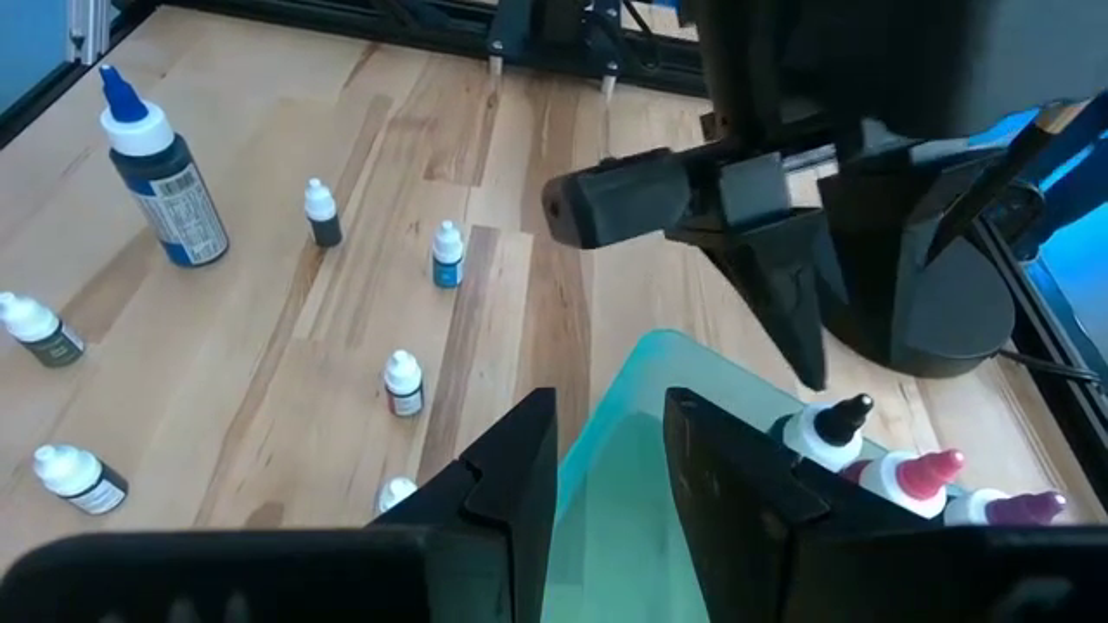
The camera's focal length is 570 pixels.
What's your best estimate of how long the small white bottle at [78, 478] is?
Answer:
4.4 centimetres
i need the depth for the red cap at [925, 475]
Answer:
21.2 centimetres
